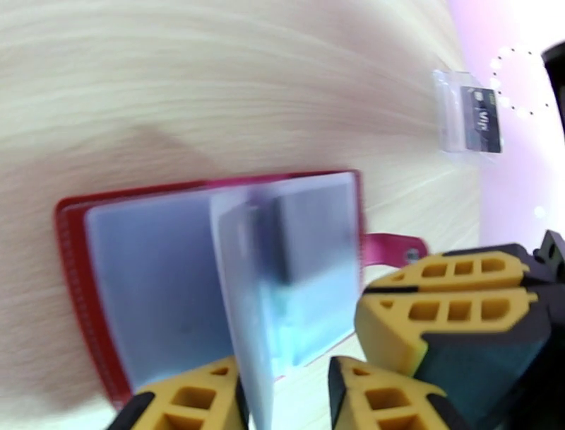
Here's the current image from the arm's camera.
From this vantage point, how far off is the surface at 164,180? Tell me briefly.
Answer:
Roughly 9.9 cm from the viewpoint.
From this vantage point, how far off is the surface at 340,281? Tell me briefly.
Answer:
Roughly 15.0 cm from the viewpoint.
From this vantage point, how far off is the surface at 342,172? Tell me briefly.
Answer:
Roughly 15.9 cm from the viewpoint.
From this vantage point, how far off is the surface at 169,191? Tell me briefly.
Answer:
Roughly 10.0 cm from the viewpoint.
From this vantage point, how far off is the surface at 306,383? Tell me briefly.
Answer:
Roughly 15.9 cm from the viewpoint.
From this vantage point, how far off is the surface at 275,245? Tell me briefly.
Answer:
Roughly 12.5 cm from the viewpoint.
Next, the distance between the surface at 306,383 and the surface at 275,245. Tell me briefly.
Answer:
Roughly 9.6 cm.
